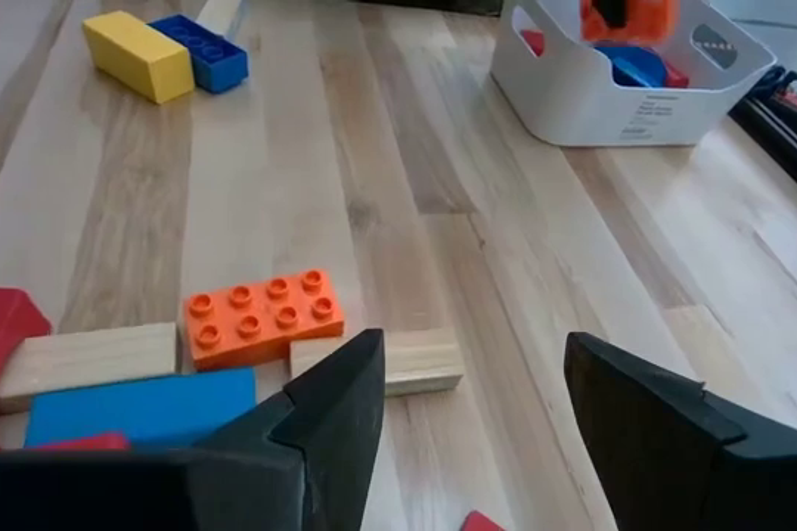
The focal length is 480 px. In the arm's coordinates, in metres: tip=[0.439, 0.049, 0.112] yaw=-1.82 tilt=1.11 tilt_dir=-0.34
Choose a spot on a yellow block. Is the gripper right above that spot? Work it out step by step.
Yellow block: pixel (136, 55)
Spot straight below the gripper: (407, 502)
Offset right in the picture ≈ -0.184 m
Offset up in the picture ≈ 0.231 m
Picture right, in the arm's axes = (cos(yaw), sin(yaw)) = (cos(-1.82), sin(-1.82)) = (-0.247, -0.969)
Picture up, in the arm's axes = (-sin(yaw), cos(yaw)) = (0.969, -0.247)
Move = offset right * picture right + offset up * picture up = -0.184 * (-0.247, -0.969) + 0.231 * (0.969, -0.247) = (0.269, 0.121) m
New position = tip + move = (0.439, 0.049) + (0.269, 0.121) = (0.708, 0.170) m
Distance to move = sqrt(0.269^2 + 0.121^2) = 0.295 m
Lined up (within 0.02 m)? 0.295 >= 0.02, so no
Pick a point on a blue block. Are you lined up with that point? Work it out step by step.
Blue block: pixel (140, 409)
Spot straight below the gripper: (407, 502)
Offset right in the picture ≈ -0.104 m
Offset up in the picture ≈ 0.021 m
Picture right, in the arm's axes = (cos(yaw), sin(yaw)) = (cos(-1.82), sin(-1.82)) = (-0.247, -0.969)
Picture up, in the arm's axes = (-sin(yaw), cos(yaw)) = (0.969, -0.247)
Move = offset right * picture right + offset up * picture up = -0.104 * (-0.247, -0.969) + 0.021 * (0.969, -0.247) = (0.046, 0.096) m
New position = tip + move = (0.439, 0.049) + (0.046, 0.096) = (0.485, 0.145) m
Distance to move = sqrt(0.046^2 + 0.096^2) = 0.106 m
Lined up (within 0.02 m)? 0.106 >= 0.02, so no
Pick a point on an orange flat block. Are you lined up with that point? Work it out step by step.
Orange flat block: pixel (263, 313)
Spot straight below the gripper: (407, 502)
Offset right in the picture ≈ -0.069 m
Offset up in the picture ≈ 0.066 m
Picture right, in the arm's axes = (cos(yaw), sin(yaw)) = (cos(-1.82), sin(-1.82)) = (-0.247, -0.969)
Picture up, in the arm's axes = (-sin(yaw), cos(yaw)) = (0.969, -0.247)
Move = offset right * picture right + offset up * picture up = -0.069 * (-0.247, -0.969) + 0.066 * (0.969, -0.247) = (0.081, 0.051) m
New position = tip + move = (0.439, 0.049) + (0.081, 0.051) = (0.520, 0.100) m
Distance to move = sqrt(0.081^2 + 0.051^2) = 0.096 m
Lined up (within 0.02 m)? 0.096 >= 0.02, so no
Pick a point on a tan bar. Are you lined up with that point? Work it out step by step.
Tan bar: pixel (403, 359)
Spot straight below the gripper: (407, 502)
Offset right in the picture ≈ -0.007 m
Offset up in the picture ≈ 0.055 m
Picture right, in the arm's axes = (cos(yaw), sin(yaw)) = (cos(-1.82), sin(-1.82)) = (-0.247, -0.969)
Picture up, in the arm's axes = (-sin(yaw), cos(yaw)) = (0.969, -0.247)
Move = offset right * picture right + offset up * picture up = -0.007 * (-0.247, -0.969) + 0.055 * (0.969, -0.247) = (0.055, -0.007) m
New position = tip + move = (0.439, 0.049) + (0.055, -0.007) = (0.494, 0.042) m
Distance to move = sqrt(0.055^2 + (-0.007)^2) = 0.055 m
Lined up (within 0.02 m)? 0.055 >= 0.02, so no
